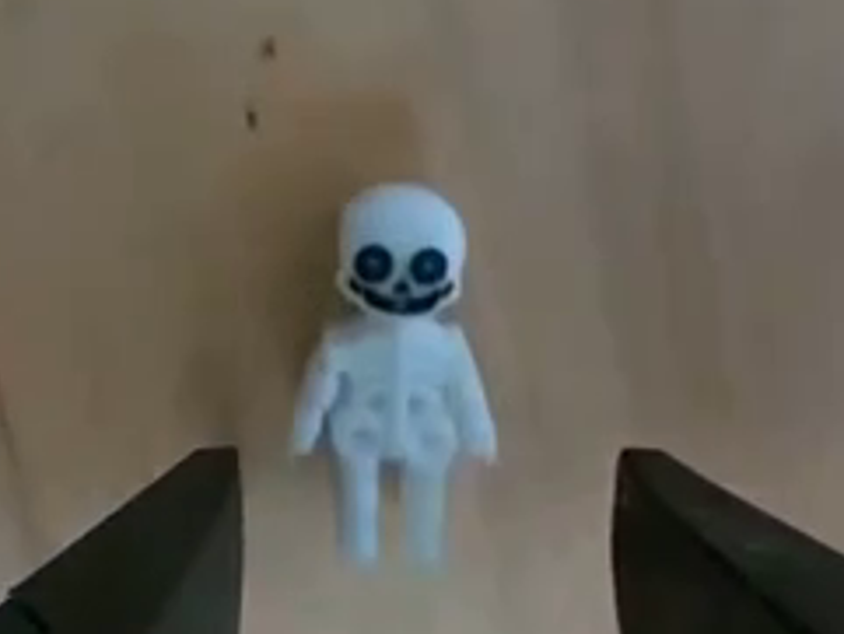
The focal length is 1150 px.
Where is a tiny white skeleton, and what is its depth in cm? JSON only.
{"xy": [397, 366], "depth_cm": 10.2}
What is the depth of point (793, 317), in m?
0.113
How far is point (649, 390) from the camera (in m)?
0.115
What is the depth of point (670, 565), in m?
0.092
